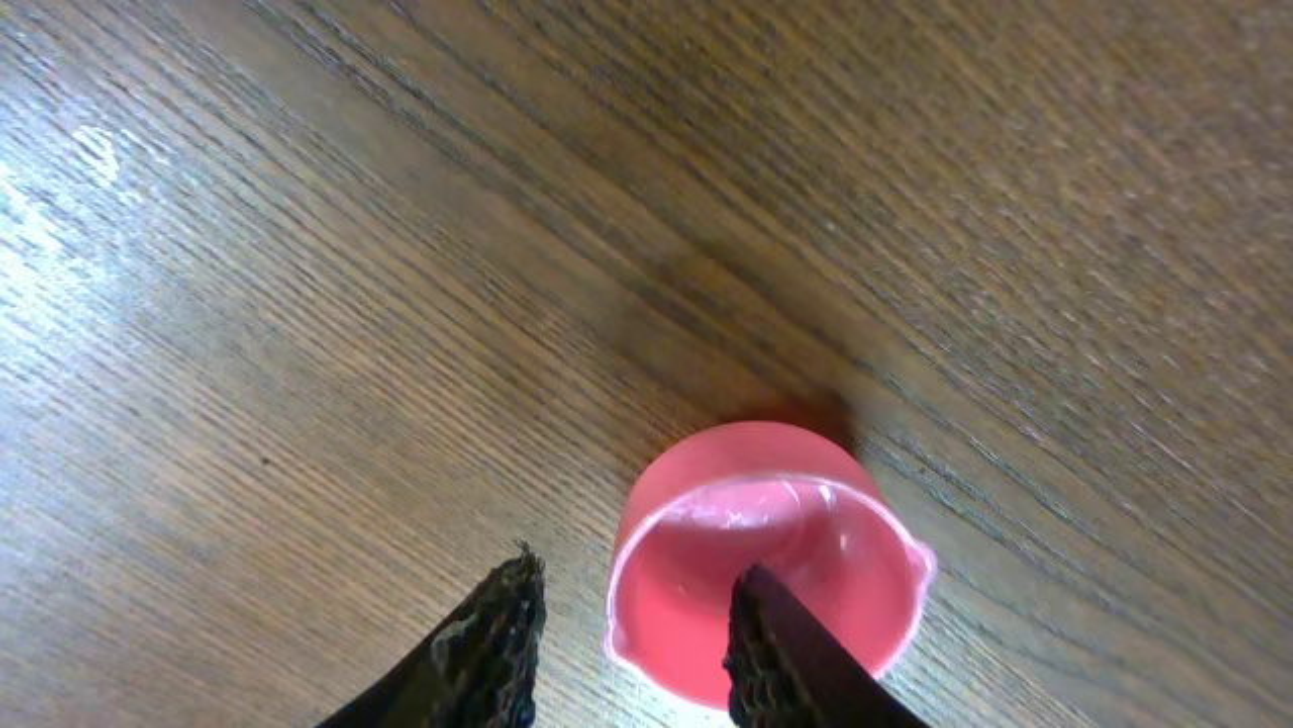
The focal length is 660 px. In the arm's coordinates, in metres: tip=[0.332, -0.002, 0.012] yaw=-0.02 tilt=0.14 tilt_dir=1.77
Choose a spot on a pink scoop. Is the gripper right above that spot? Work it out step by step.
Pink scoop: pixel (760, 514)
Going straight down, the gripper lands at: (646, 522)
Offset right in the picture: about 0.020 m
Offset up in the picture: about 0.001 m
Picture right, in the arm's axes = (cos(yaw), sin(yaw)) = (cos(-0.02), sin(-0.02)) = (1.000, -0.020)
Picture up, in the arm's axes = (-sin(yaw), cos(yaw)) = (0.020, 1.000)
Move = offset right * picture right + offset up * picture up = 0.020 * (1.000, -0.020) + 0.001 * (0.020, 1.000) = (0.020, 0.001) m
New position = tip + move = (0.332, -0.002) + (0.020, 0.001) = (0.352, -0.001) m
Distance to move = sqrt(0.020^2 + 0.001^2) = 0.02002 m
Lined up (within 0.02 m)? 0.02002 >= 0.02, so no
